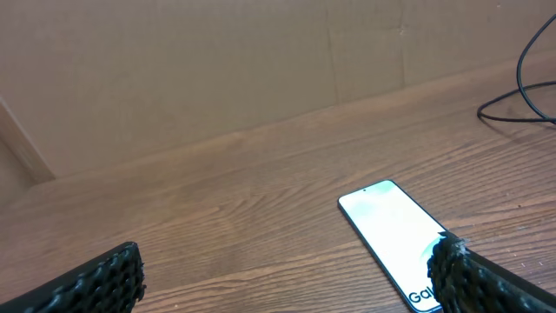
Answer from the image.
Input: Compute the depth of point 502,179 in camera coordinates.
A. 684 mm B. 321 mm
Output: B. 321 mm
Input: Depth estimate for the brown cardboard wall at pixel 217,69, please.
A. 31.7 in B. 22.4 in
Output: B. 22.4 in
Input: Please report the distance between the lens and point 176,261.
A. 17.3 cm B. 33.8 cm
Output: B. 33.8 cm
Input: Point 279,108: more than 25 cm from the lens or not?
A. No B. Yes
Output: B. Yes
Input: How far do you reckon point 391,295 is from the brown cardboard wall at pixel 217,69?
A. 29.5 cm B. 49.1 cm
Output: B. 49.1 cm
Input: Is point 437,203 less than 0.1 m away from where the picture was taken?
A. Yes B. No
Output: B. No
